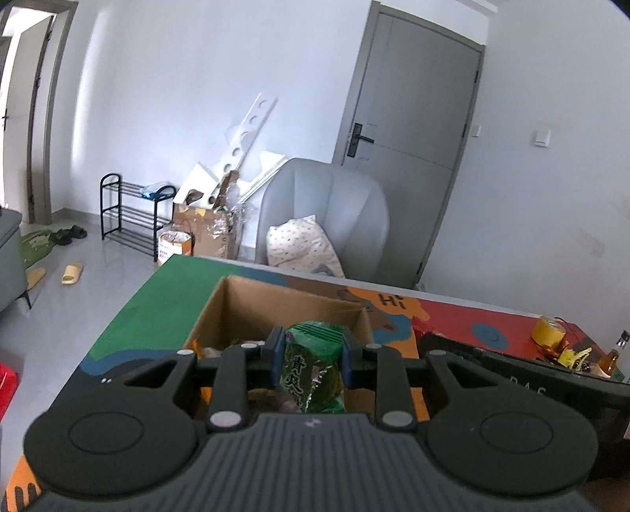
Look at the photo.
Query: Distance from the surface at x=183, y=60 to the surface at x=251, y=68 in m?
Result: ~0.52m
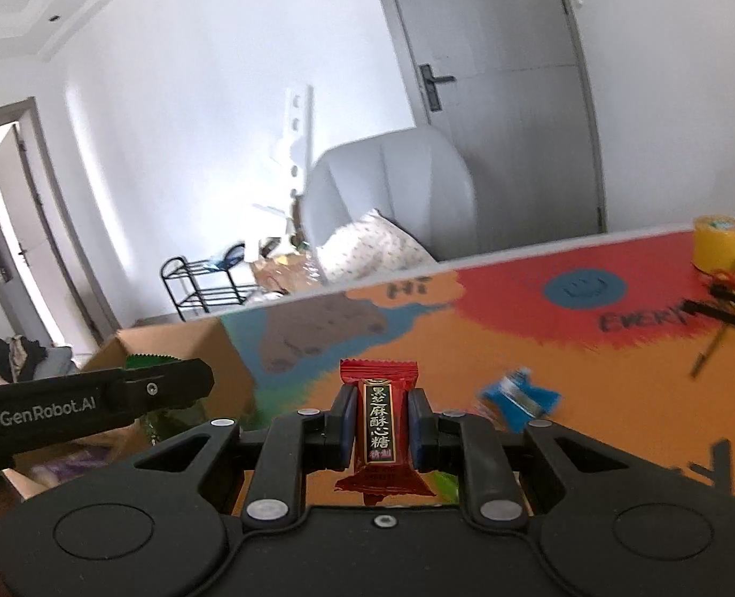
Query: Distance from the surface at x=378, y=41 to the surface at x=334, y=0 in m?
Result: ~0.32m
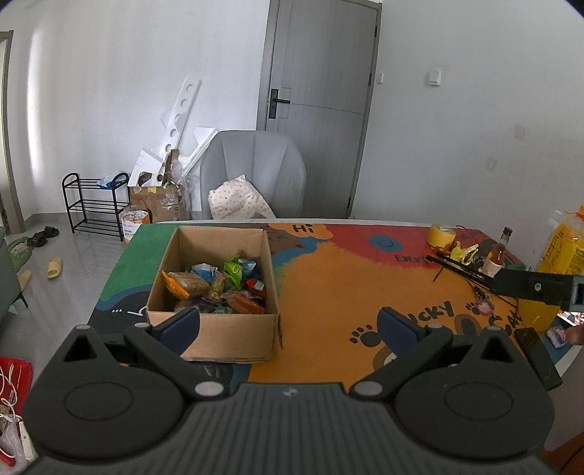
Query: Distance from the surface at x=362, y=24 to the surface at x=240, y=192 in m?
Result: ~1.75m
